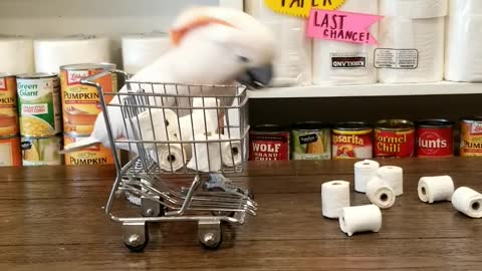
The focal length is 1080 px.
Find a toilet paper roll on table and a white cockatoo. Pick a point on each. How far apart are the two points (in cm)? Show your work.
Toilet paper roll on table: at (334, 198), depth ≈ 154.9 cm
White cockatoo: at (197, 63), depth ≈ 152.0 cm
Gap across the image ≈ 27.4 cm
Depth gap = 154.9 − 152.0 = 2.9 cm
Distance = √(gap across the image² + depth gap²) = √(27.4² + 2.9²) = 27.6 cm
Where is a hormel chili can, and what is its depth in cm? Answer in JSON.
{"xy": [394, 139], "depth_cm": 201.6}
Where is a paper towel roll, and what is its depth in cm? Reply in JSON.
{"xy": [70, 51], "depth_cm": 204.2}
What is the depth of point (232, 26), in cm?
150.8
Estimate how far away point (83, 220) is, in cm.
158.1
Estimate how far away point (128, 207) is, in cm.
164.0
